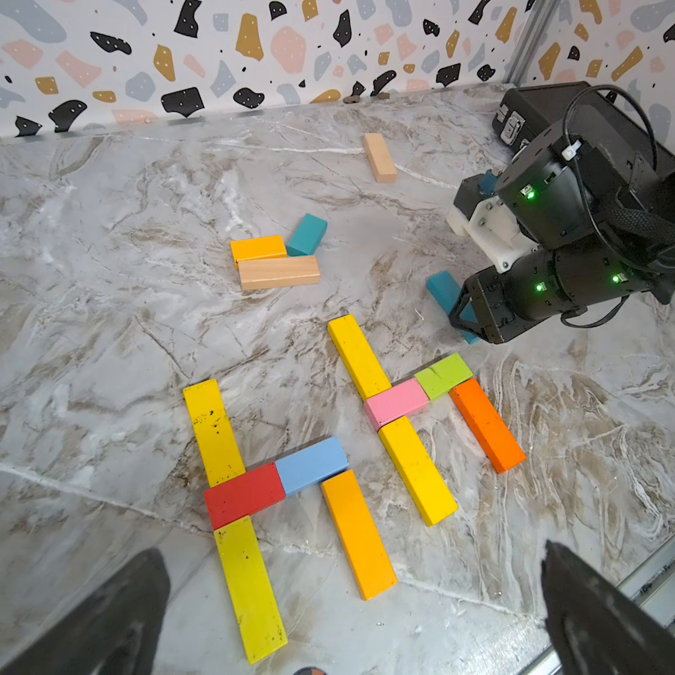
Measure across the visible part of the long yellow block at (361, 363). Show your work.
Physical size: about 8.7 cm
Opposite edges: (337, 319), (378, 394)
Size in the image = sqrt((378 - 337)^2 + (394 - 319)^2) = 85 px
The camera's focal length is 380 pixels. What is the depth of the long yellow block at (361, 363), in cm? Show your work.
Distance from the camera = focal length * physical size / size in the image = 380 * 8.7 / 85 = 38.9 cm
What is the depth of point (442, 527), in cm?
33.7
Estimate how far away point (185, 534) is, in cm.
30.1
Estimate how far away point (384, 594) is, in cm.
30.5
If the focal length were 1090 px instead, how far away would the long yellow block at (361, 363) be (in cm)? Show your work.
Distance from the camera = focal length * physical size / size in the image = 1090 * 8.7 / 85 = 111.6 cm
